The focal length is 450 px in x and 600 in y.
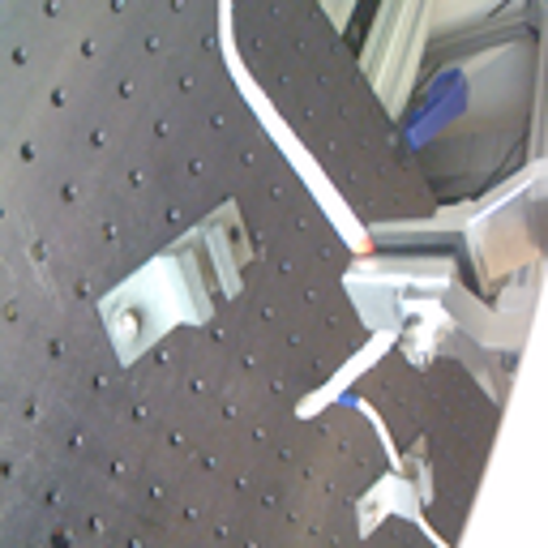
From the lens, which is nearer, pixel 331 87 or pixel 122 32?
pixel 122 32

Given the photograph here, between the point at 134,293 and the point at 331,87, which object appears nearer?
the point at 134,293

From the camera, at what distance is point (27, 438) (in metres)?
0.186

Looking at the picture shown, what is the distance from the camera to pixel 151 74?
0.732ft

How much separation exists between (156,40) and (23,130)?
0.080 metres

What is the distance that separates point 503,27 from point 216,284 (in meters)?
0.998

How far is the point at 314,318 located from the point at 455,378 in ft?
0.661

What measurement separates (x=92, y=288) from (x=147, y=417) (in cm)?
5.8

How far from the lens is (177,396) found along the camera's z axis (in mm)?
235

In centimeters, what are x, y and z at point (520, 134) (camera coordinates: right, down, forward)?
(53.1, -22.0, 84.4)

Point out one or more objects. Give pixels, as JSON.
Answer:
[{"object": "cable", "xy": [323, 190]}]

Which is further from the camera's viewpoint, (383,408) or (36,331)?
(383,408)

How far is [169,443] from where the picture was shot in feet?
0.759

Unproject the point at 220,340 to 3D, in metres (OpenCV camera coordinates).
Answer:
(-0.028, 0.029, 0.252)

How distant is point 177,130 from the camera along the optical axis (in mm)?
233

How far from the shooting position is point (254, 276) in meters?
0.265

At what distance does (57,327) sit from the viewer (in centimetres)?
19.6

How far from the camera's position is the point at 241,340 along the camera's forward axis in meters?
0.260
